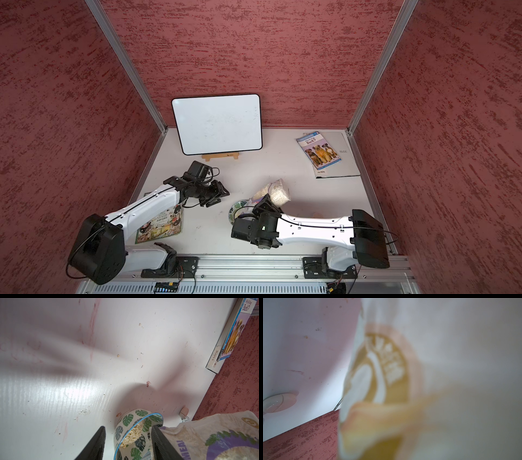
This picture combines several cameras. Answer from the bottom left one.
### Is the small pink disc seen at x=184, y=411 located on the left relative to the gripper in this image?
no

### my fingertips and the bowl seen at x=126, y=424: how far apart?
6.5 cm from the fingertips.

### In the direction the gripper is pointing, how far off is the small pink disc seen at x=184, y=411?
The small pink disc seen at x=184, y=411 is 23.2 cm ahead.

